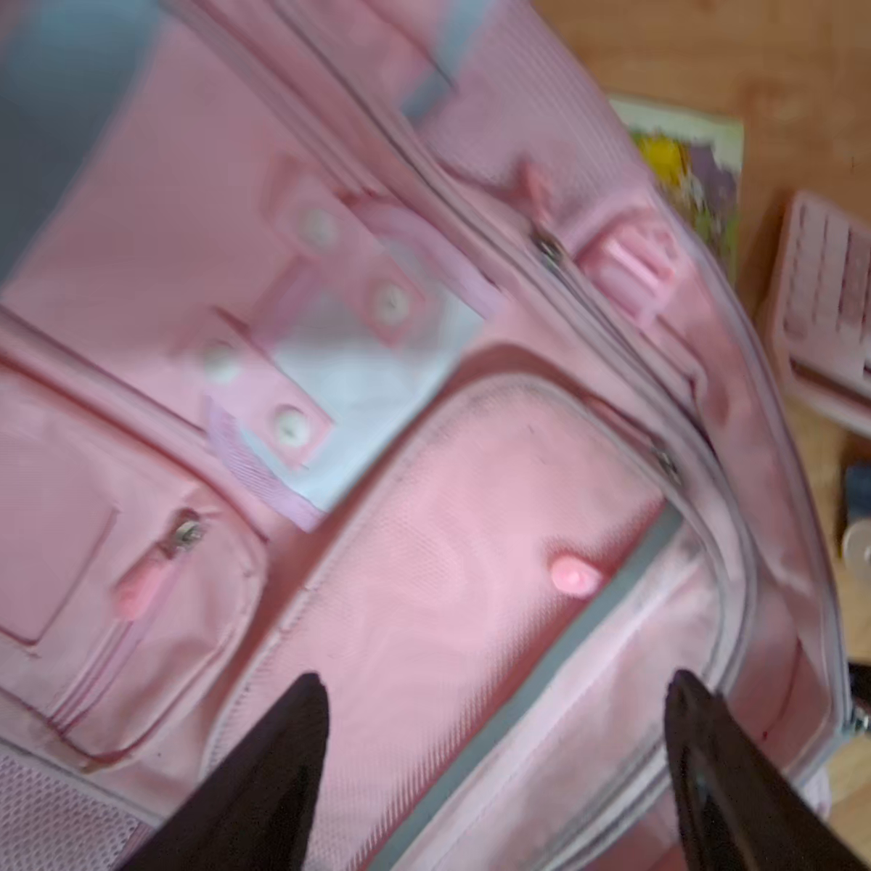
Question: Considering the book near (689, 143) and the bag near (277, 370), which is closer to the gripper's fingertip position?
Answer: bag

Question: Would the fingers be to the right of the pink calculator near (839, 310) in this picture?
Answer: nope

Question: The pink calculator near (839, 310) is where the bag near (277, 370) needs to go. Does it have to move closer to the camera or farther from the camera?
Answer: farther

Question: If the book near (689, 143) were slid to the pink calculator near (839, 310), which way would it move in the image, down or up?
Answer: down

